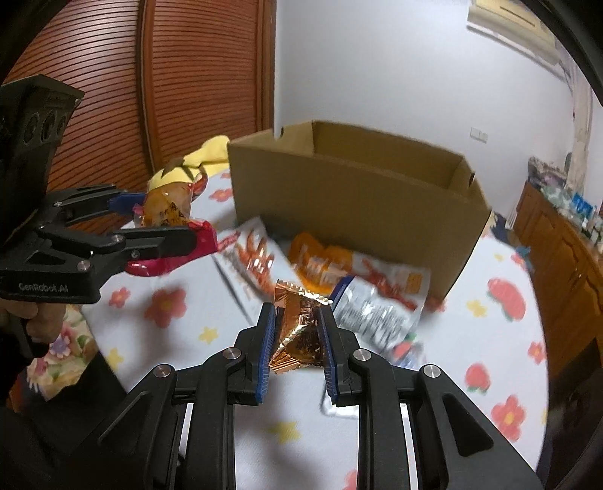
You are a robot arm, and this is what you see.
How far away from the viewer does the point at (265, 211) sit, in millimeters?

around 284 millimeters

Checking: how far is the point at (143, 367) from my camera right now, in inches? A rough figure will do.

around 6 inches

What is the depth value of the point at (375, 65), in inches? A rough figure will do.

around 53 inches

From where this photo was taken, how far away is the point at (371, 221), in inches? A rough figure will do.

around 8 inches

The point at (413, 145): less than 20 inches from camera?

yes

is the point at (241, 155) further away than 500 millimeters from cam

no

